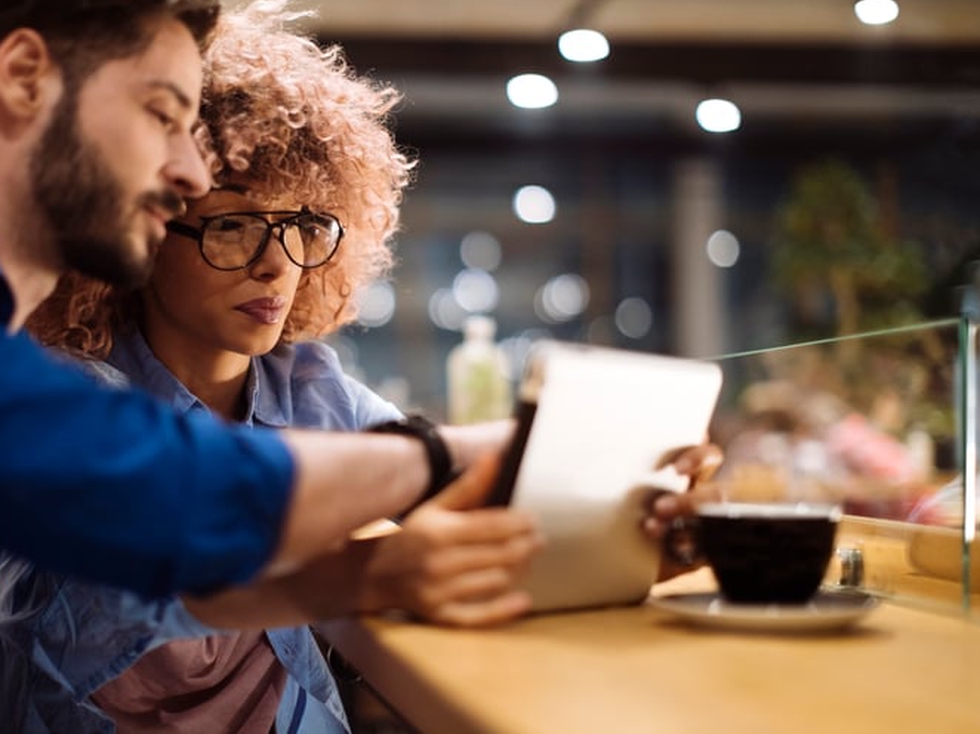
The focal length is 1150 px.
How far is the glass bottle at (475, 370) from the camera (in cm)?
387.3
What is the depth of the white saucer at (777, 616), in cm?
101.2
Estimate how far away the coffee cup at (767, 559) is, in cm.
104.1
